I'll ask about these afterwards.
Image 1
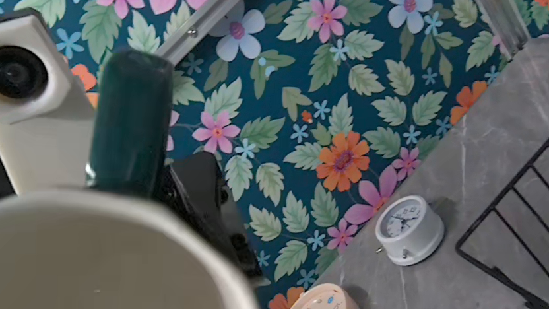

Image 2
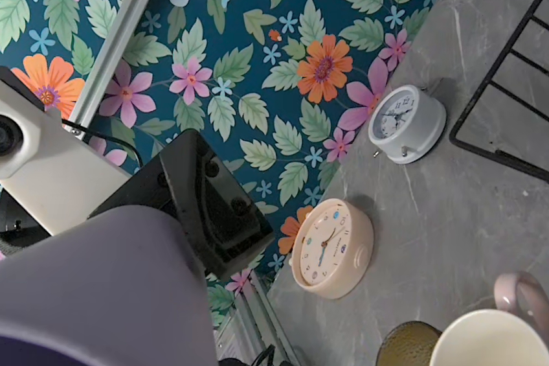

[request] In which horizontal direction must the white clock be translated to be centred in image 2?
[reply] left
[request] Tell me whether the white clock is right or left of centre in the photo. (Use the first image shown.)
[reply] right
